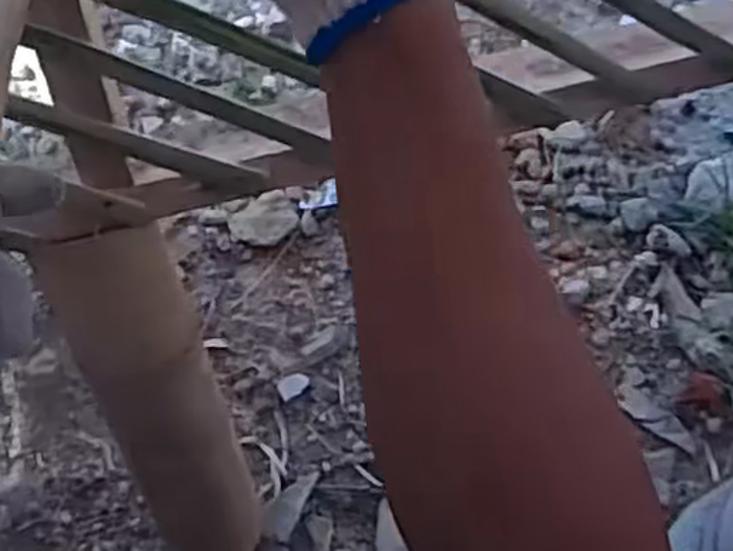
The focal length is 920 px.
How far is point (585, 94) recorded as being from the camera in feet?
1.777

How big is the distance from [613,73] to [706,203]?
347mm

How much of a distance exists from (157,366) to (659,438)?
426 mm

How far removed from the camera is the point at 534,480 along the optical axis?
1.025 feet

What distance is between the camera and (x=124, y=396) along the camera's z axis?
0.564 metres

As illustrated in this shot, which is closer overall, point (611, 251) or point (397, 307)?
point (397, 307)

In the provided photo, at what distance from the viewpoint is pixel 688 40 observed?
1.761 ft

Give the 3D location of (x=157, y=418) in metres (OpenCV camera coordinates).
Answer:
(-0.136, 0.093, 0.587)

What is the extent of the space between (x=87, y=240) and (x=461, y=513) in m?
0.279

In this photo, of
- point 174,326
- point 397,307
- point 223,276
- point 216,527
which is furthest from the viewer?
point 223,276

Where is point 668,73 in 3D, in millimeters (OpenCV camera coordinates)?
(173, -117, 547)

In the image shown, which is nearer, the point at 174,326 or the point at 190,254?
the point at 174,326

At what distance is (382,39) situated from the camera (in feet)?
0.927

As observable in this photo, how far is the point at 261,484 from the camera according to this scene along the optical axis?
2.457ft

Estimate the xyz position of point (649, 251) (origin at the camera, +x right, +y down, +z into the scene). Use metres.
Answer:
(0.250, -0.021, 0.843)

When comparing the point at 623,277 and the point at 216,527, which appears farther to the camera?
the point at 623,277

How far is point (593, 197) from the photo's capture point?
867mm

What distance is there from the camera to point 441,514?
1.095 feet

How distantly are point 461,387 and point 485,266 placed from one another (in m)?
0.043

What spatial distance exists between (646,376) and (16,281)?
0.600m

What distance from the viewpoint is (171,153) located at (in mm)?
487

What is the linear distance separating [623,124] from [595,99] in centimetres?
38.5

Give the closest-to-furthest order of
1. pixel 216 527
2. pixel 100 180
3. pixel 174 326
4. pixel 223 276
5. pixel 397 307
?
pixel 397 307 → pixel 100 180 → pixel 174 326 → pixel 216 527 → pixel 223 276
